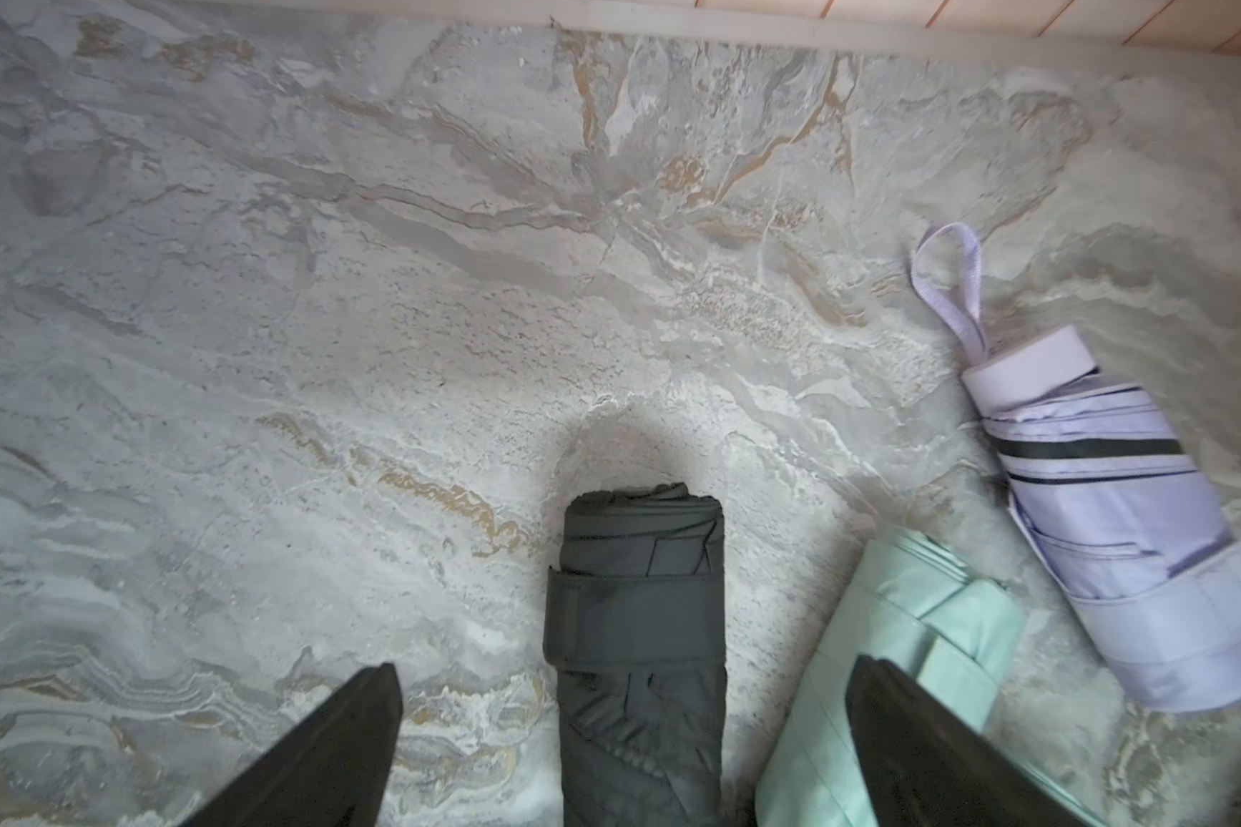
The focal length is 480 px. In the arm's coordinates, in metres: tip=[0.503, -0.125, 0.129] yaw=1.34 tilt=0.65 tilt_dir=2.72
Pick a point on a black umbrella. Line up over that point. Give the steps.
Black umbrella: at (636, 636)
Going straight down, the gripper lands at: (592, 595)
Gap right in the image: about 0.017 m
Gap up in the image: about -0.014 m
Image right, in the arm's axes = (cos(yaw), sin(yaw)) = (cos(1.34), sin(1.34)) = (0.229, 0.973)
Image up, in the arm's axes = (-sin(yaw), cos(yaw)) = (-0.973, 0.229)
Move = gap right * image right + gap up * image up = 0.017 * (0.229, 0.973) + (-0.014) * (-0.973, 0.229) = (0.018, 0.013) m
Goal = tip + move = (0.503, -0.125) + (0.018, 0.013) = (0.521, -0.112) m
Length of the move = sqrt(0.018^2 + 0.013^2) = 0.022 m
Already lined up (within 0.02 m)? 0.022 >= 0.02, so no
